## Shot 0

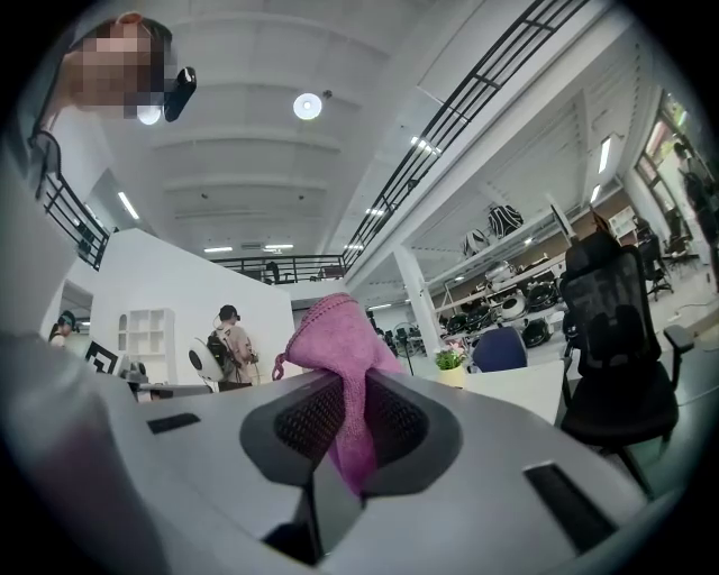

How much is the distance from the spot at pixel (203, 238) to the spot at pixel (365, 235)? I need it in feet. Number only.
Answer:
23.5
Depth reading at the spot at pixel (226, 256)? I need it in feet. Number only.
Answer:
23.4
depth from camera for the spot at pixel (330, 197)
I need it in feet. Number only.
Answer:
19.1
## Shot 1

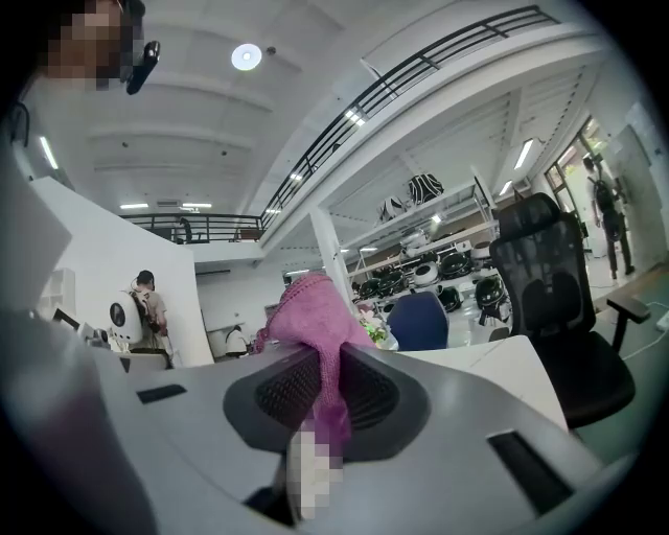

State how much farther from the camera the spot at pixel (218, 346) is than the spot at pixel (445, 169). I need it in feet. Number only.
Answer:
3.3
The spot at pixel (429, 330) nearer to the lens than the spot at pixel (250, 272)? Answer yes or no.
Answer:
yes
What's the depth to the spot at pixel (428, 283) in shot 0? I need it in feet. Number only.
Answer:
8.1
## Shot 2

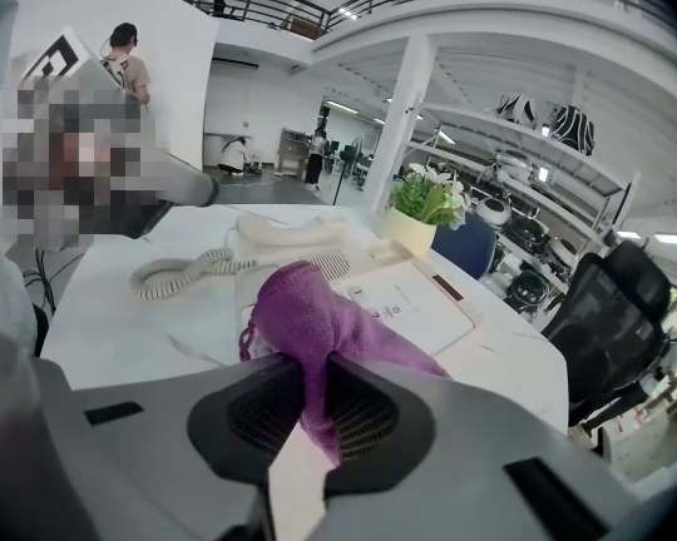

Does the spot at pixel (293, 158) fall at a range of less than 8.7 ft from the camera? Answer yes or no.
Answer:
no
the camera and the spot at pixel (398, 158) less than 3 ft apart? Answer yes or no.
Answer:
no
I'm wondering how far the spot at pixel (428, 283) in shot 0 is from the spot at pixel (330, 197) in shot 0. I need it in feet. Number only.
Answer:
16.7
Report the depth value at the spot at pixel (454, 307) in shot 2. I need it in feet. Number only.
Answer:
0.6
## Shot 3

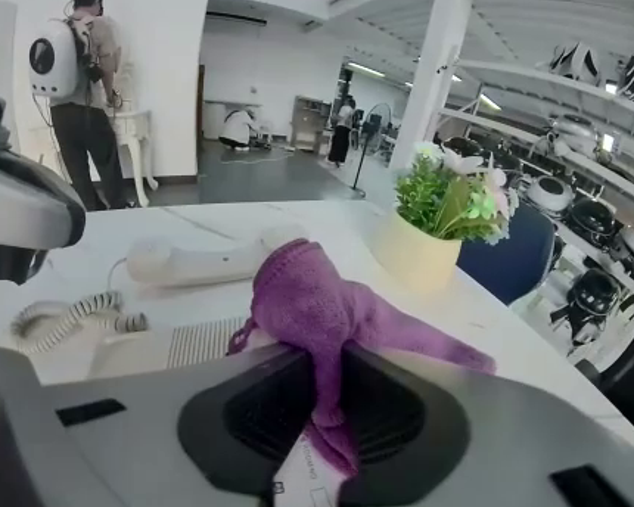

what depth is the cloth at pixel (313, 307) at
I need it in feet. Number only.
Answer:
0.3
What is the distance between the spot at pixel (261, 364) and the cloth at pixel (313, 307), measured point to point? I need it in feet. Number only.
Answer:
0.1
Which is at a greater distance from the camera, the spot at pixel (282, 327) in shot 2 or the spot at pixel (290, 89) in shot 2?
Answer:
spot at pixel (290, 89) in shot 2
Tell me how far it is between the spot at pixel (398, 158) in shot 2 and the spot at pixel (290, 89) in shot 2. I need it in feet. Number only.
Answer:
13.0
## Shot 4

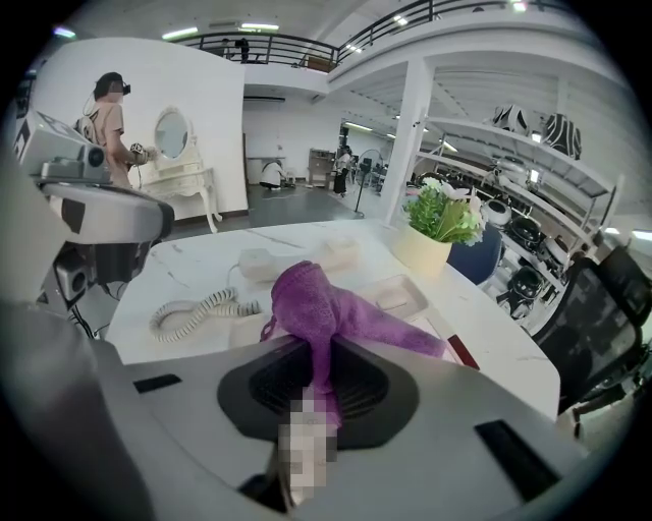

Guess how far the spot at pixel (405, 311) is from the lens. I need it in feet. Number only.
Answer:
0.5
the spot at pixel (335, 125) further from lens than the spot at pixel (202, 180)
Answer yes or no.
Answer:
yes
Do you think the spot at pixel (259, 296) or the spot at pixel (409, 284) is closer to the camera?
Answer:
spot at pixel (409, 284)
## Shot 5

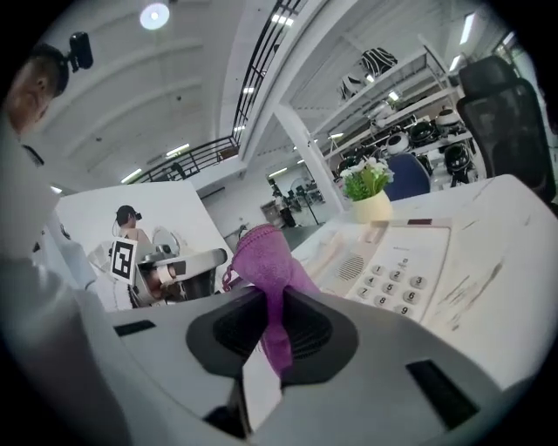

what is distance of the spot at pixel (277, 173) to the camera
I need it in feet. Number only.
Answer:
19.4
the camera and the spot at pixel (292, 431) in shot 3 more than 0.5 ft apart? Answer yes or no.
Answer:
no
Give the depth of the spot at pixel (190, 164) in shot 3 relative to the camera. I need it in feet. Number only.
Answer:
6.8
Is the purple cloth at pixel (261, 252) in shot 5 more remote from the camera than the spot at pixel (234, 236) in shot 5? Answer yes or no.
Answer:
no
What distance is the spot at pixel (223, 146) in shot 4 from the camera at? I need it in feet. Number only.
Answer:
5.0
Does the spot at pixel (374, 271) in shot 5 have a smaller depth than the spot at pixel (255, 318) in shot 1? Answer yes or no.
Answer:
yes
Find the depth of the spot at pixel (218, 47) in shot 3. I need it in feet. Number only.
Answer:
9.9
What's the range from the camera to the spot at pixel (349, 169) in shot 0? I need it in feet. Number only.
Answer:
14.6
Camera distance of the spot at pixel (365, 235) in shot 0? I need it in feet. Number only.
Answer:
14.4
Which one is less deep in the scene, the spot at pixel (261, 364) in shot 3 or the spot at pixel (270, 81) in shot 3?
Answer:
spot at pixel (261, 364) in shot 3
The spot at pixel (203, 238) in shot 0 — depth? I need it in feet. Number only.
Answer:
19.2
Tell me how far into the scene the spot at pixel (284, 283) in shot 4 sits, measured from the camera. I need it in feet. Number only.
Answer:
0.4
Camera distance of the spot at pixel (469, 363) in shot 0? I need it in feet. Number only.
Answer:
6.2
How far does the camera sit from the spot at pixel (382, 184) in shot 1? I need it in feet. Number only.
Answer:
9.0
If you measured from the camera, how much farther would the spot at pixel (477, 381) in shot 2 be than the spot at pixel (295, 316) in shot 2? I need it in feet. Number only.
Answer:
0.3
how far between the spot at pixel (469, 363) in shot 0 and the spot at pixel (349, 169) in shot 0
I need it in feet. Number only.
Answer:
17.7
